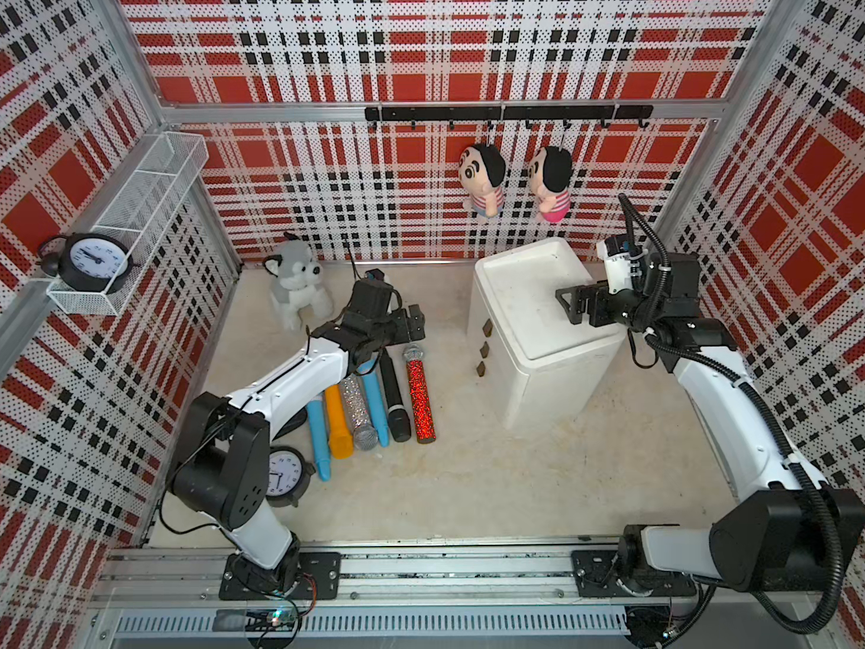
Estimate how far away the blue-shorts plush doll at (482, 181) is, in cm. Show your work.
True size ≈ 16.6 cm
Edges: (482, 143), (482, 219)
Size in the image = 219 − 143 = 76 px
Focal length ≈ 430 px
Distance from the camera = focal length × true size ÷ size in the image = 430 × 16.6 ÷ 76 = 93.9 cm
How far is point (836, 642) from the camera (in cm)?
70.2
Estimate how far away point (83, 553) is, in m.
0.717
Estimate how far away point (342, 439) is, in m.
0.877
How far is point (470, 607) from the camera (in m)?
0.731
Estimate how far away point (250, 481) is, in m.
0.460
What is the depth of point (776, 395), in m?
0.825
